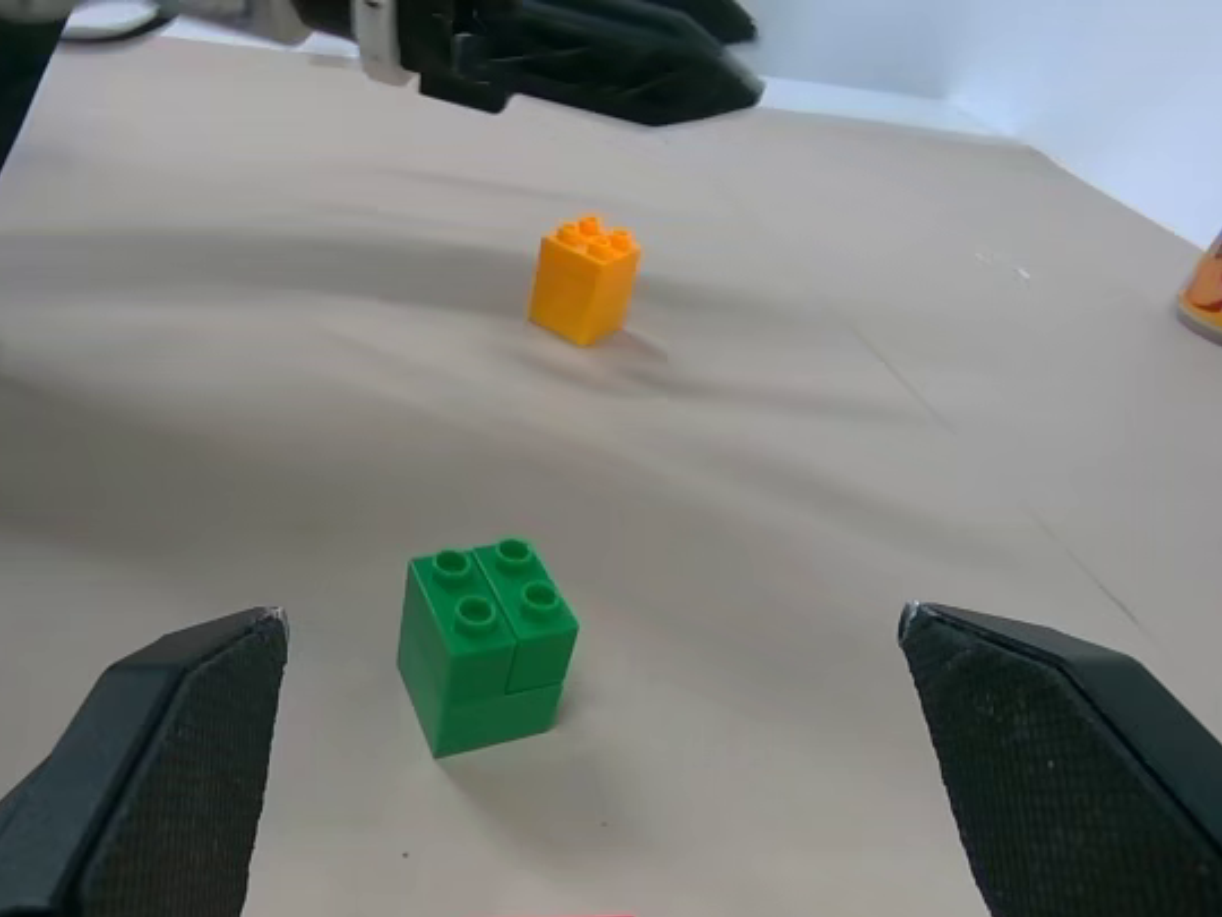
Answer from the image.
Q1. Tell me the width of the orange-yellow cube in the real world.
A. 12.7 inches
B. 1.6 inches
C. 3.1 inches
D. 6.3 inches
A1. B.

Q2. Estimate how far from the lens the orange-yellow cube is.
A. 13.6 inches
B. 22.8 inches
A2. A.

